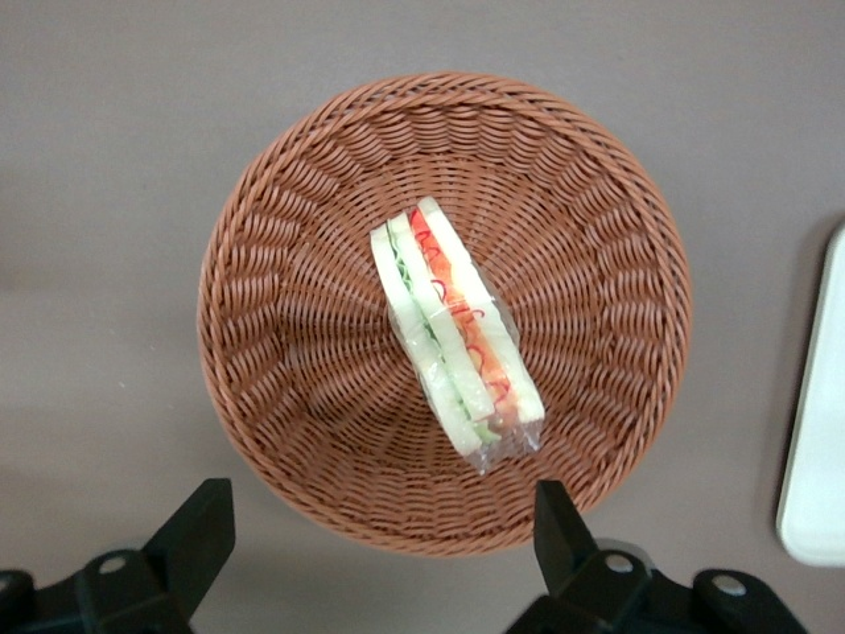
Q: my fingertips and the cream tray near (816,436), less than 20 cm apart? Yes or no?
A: No.
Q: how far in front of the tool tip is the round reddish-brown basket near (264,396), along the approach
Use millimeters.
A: 167 mm.
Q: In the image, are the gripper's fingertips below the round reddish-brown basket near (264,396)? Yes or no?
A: Yes.
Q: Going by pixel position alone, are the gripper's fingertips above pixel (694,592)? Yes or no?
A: Yes.
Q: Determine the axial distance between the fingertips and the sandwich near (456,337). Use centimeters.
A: 9.5 cm.
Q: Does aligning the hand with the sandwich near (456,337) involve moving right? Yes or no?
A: Yes.
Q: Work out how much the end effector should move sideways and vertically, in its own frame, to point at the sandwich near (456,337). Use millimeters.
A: 27 mm to the right, 30 mm up.
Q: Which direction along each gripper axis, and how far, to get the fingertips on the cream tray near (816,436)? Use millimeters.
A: 303 mm to the right, 66 mm down, 205 mm forward.
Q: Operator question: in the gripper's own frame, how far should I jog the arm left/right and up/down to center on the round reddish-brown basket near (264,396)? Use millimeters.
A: 91 mm to the left, 23 mm down.
